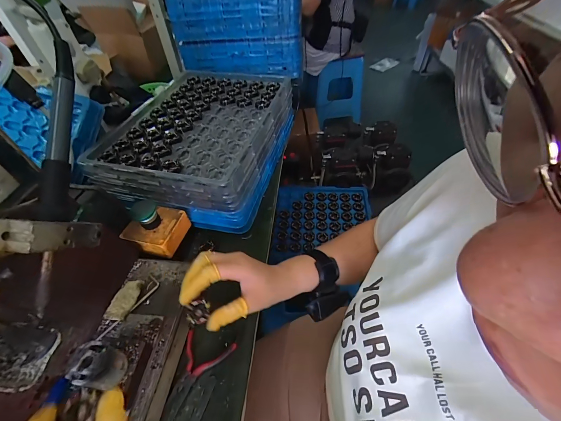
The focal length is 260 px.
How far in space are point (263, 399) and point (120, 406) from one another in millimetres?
337

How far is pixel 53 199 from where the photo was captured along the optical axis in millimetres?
192

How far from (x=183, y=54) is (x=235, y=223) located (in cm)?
68.2

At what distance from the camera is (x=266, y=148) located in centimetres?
49.0

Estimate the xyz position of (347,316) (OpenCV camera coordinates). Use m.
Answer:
(0.080, 0.126, 0.313)

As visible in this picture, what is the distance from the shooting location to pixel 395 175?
95.6cm

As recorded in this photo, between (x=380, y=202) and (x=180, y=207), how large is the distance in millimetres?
838

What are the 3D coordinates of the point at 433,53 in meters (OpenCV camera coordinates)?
(1.335, -1.364, 2.299)

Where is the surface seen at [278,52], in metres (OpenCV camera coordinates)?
(-0.006, -0.460, 0.770)

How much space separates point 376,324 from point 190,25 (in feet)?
2.92

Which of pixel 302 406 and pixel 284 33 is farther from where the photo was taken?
pixel 284 33

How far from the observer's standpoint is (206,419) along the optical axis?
0.981 feet

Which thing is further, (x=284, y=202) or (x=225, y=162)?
(x=284, y=202)

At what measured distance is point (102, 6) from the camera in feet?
2.57

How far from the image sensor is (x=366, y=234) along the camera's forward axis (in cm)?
43.2

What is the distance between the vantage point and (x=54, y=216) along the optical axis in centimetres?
19.1

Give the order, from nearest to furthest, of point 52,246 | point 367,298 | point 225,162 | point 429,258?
point 52,246 → point 429,258 → point 367,298 → point 225,162

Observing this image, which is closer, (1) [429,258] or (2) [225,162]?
(1) [429,258]

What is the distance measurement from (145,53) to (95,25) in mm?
152

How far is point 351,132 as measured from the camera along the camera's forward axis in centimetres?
101.0

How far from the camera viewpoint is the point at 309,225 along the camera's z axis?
2.587 feet

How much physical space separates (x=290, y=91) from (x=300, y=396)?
61.5 centimetres

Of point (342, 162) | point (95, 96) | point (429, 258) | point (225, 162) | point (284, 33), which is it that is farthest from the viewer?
point (342, 162)
